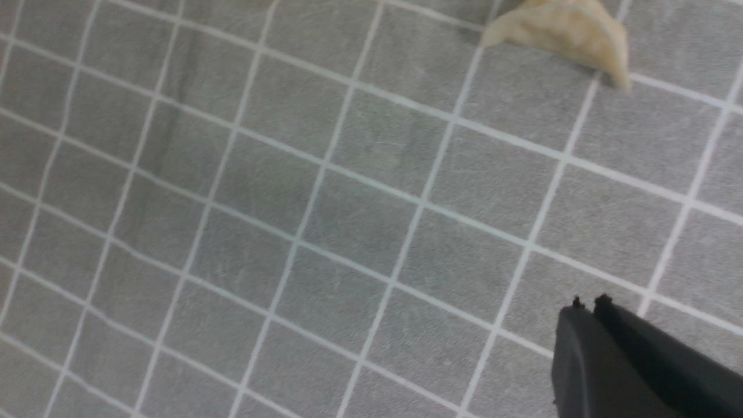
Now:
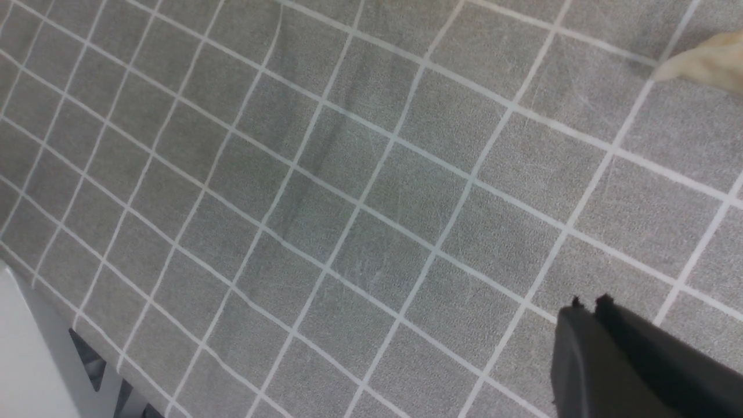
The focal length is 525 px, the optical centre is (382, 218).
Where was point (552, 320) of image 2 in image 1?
[420, 297]
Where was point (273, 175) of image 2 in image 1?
[111, 180]
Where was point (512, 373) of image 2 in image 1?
[388, 353]
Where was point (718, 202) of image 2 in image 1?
[556, 161]
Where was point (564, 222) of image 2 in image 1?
[418, 196]
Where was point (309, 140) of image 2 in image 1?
[147, 138]
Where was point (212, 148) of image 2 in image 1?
[39, 159]
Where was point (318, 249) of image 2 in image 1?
[172, 255]
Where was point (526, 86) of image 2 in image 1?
[363, 61]
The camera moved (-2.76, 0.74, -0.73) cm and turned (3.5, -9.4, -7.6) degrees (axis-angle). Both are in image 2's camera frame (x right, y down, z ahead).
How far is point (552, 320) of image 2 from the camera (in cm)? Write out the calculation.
Same point in image 1: (420, 297)
Lens distortion: small
Without the rotation = (420, 297) rotated by (-3.5, 9.4, 7.6) degrees = (496, 343)
Disparity in x = 496 − 552 = -56 px
Pixels from centre = 496 − 382 = 114 px
Depth = (focal length × move right − pixels from centre × move ahead) / disparity = (525 × (-2.76) − 114 × (-0.73)) / (-56) = (-1449 − (-83.22)) / (-56) = -1365.78 / (-56) = 24.4 cm
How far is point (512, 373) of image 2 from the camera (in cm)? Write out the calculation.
Same point in image 1: (388, 353)
Lens distortion: small
Without the rotation = (388, 353) rotated by (-3.5, 9.4, 7.6) degrees = (455, 395)
Disparity in x = 455 − 512 = -57 px
Pixels from centre = 455 − 382 = 73 px
Depth = (focal length × move right − pixels from centre × move ahead) / disparity = (525 × (-2.76) − 73 × (-0.73)) / (-57) = (-1449 − (-53.29)) / (-57) = -1395.71 / (-57) = 24.5 cm
